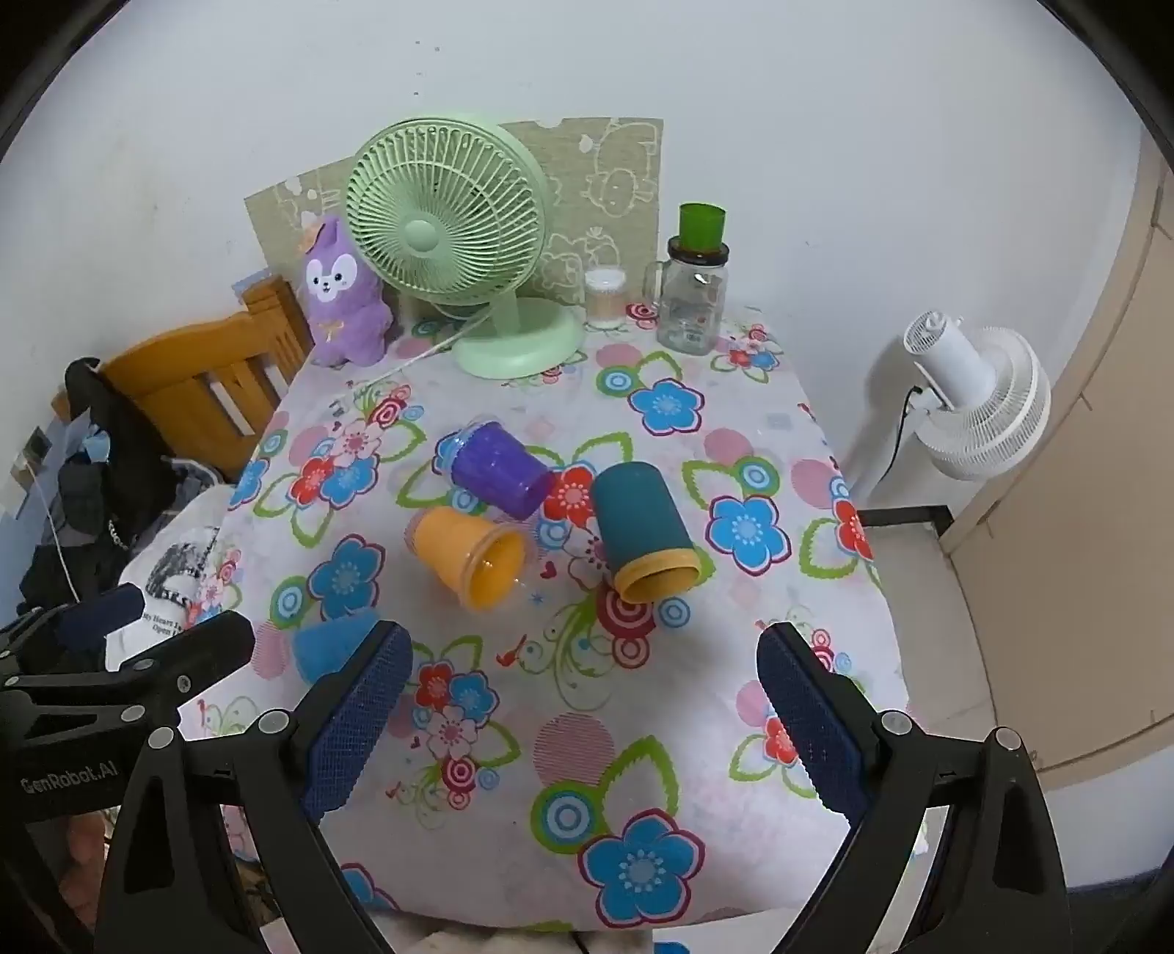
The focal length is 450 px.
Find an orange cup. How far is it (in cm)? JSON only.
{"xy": [475, 555], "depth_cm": 30.7}
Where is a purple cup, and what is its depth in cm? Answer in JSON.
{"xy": [495, 468], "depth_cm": 37.5}
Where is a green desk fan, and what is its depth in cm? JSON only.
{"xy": [446, 200], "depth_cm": 30.7}
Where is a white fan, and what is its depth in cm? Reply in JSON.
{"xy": [968, 432], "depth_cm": 50.8}
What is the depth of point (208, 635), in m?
0.096
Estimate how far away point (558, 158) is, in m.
0.451
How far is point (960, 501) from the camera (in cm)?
108.7
